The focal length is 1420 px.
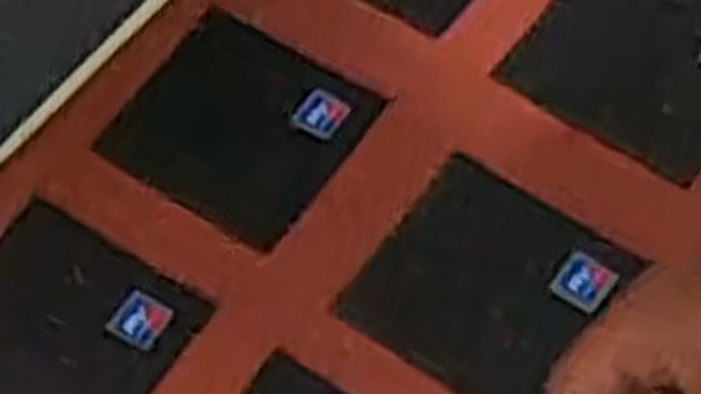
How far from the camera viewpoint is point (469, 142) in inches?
23.53

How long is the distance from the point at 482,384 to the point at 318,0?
19.4cm

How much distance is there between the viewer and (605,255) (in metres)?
0.570

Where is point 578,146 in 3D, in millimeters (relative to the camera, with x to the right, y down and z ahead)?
(96, -21, 601)

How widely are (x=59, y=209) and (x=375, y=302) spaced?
14.3cm

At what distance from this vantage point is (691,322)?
0.410 meters

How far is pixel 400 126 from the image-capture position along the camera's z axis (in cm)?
60.5

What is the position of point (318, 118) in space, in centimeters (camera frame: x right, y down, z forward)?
(-1.4, -3.4, 61.2)

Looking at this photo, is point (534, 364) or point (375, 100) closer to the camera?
point (534, 364)

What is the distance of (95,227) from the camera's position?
0.598 metres

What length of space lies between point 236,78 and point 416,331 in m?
0.141

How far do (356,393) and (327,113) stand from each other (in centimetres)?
12.7

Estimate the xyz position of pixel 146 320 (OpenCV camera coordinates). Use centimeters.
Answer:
(-8.3, 5.0, 57.6)

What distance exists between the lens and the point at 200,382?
22.12 inches

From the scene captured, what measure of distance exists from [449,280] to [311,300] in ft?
0.183

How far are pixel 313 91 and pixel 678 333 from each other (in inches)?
9.77

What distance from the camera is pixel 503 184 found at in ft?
1.932

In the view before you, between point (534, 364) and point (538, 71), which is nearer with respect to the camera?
point (534, 364)

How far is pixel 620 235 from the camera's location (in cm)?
57.5

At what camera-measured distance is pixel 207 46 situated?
0.621 meters
